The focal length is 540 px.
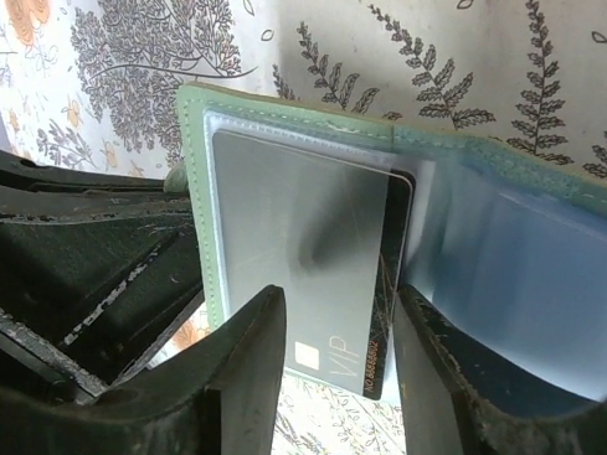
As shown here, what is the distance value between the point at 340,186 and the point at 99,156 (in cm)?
23.2

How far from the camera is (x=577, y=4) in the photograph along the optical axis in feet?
0.331

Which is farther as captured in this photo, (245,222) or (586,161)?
(245,222)

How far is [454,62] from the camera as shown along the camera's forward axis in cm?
12.6

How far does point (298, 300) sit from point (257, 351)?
0.052 metres

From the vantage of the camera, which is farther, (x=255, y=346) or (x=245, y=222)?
(x=245, y=222)

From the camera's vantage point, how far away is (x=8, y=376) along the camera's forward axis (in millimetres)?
162

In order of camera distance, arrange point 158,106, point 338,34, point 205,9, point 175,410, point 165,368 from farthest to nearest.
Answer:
1. point 158,106
2. point 205,9
3. point 338,34
4. point 165,368
5. point 175,410

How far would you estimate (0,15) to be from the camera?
36.9cm

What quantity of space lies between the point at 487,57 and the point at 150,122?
0.581ft

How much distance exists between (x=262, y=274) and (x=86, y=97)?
20.2cm

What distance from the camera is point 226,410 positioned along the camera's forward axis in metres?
0.077

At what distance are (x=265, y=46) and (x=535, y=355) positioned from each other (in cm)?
12.4

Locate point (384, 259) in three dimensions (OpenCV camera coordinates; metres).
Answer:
(0.020, 0.008, 0.132)

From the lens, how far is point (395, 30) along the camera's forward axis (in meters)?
0.135

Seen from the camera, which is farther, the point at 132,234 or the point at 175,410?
the point at 132,234

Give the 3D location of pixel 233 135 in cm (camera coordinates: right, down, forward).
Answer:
(-1.7, -2.3, 13.6)

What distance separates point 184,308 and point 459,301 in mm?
96

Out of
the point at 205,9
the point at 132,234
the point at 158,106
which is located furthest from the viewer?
the point at 158,106

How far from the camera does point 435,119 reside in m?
0.135

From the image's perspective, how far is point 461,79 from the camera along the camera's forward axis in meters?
0.126

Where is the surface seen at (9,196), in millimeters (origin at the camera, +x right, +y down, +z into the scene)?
(-84, -9, 159)

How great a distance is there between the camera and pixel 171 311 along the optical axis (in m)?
0.184
